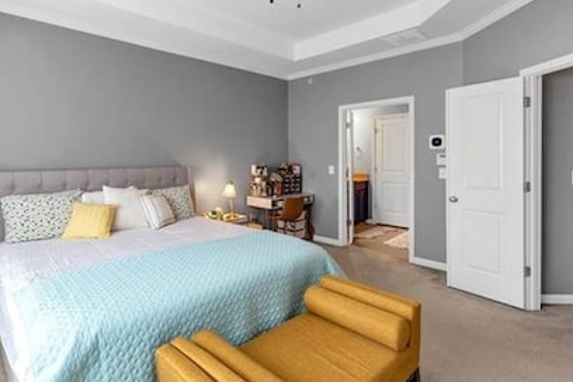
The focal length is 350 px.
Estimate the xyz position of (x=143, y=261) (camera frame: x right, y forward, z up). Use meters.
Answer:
(-0.93, 2.17, -0.45)

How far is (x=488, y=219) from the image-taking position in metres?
3.80

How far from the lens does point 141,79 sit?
364 cm

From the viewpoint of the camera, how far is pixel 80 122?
316cm

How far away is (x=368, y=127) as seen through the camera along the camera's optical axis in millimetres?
7209

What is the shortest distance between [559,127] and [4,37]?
16.8 feet

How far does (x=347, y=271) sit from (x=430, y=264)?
1059mm

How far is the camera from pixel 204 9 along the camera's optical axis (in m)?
3.43

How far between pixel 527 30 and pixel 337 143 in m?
2.50

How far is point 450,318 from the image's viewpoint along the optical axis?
11.1ft

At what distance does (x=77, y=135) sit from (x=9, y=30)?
3.65ft

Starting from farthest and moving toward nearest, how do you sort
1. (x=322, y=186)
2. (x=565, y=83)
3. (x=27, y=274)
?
(x=322, y=186), (x=565, y=83), (x=27, y=274)

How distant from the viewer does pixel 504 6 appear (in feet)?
11.0

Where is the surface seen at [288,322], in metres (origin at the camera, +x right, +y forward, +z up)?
(-0.02, 2.14, -0.74)

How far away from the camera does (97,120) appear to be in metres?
3.29

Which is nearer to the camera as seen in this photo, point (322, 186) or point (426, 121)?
point (426, 121)

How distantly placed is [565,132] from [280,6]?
2.93 m

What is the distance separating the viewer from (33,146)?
2.83 m

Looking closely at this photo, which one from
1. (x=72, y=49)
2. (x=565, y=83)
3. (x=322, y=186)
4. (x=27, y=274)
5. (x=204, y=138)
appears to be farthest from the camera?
(x=322, y=186)

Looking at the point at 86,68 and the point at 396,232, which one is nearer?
the point at 86,68

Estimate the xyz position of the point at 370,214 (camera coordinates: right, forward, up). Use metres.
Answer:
(1.53, 7.29, -0.39)

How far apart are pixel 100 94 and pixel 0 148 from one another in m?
1.07

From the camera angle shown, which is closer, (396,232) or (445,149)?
(445,149)
